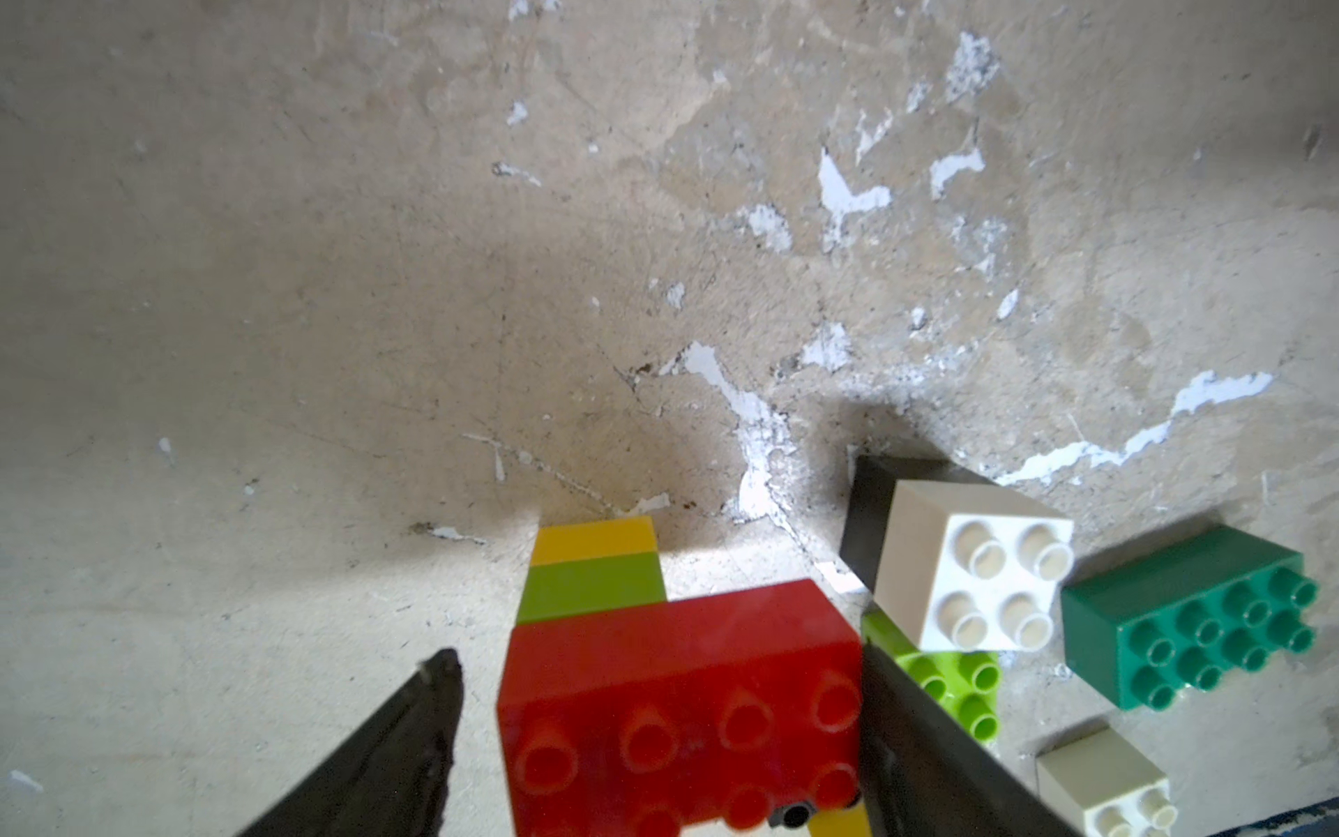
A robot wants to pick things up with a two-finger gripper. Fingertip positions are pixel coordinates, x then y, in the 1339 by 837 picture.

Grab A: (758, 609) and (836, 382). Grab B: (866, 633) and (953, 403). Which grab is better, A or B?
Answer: B

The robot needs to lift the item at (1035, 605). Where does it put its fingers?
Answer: [[873, 614], [953, 426]]

